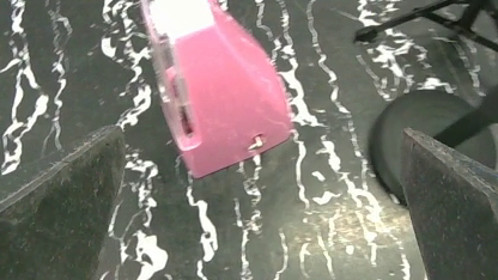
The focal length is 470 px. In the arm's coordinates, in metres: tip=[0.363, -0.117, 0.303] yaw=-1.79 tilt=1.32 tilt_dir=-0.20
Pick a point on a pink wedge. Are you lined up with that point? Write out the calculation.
Pink wedge: pixel (217, 85)
Going straight down, the gripper lands at: (283, 246)
Error right in the image ≈ -0.040 m
Error up in the image ≈ 0.088 m
Image right, in the arm's axes = (cos(yaw), sin(yaw)) = (cos(-1.79), sin(-1.79)) = (-0.217, -0.976)
Image up, in the arm's axes = (-sin(yaw), cos(yaw)) = (0.976, -0.217)
Move = error right * image right + error up * image up = -0.040 * (-0.217, -0.976) + 0.088 * (0.976, -0.217) = (0.095, 0.020) m
Target = tip + move = (0.363, -0.117) + (0.095, 0.020) = (0.458, -0.097) m
Distance to move = sqrt(0.095^2 + 0.020^2) = 0.097 m
Lined up (within 0.02 m)? 0.097 >= 0.02, so no
